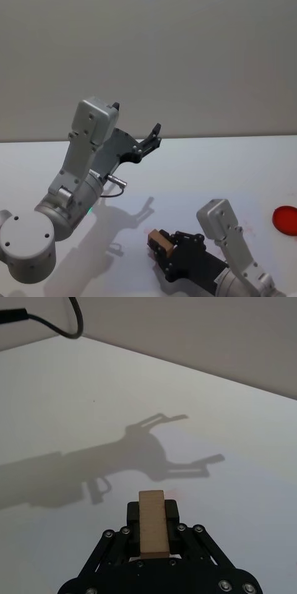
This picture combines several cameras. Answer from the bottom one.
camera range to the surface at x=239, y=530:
0.204m
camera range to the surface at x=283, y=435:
0.304m
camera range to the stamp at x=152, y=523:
0.150m
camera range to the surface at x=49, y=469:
0.266m
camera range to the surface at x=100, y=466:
0.267m
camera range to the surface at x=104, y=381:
0.416m
